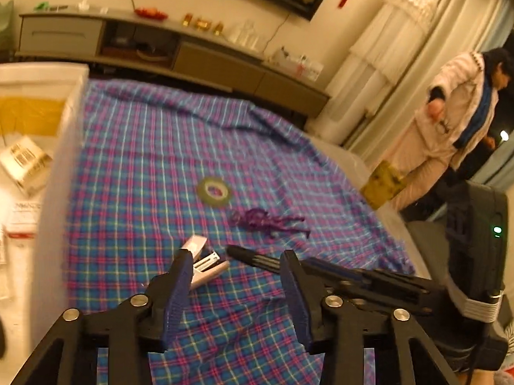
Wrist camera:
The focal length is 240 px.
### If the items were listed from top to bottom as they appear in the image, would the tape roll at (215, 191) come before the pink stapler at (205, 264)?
yes

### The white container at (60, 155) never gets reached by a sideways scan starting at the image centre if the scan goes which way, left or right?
right

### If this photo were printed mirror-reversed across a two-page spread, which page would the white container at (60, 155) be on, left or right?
right

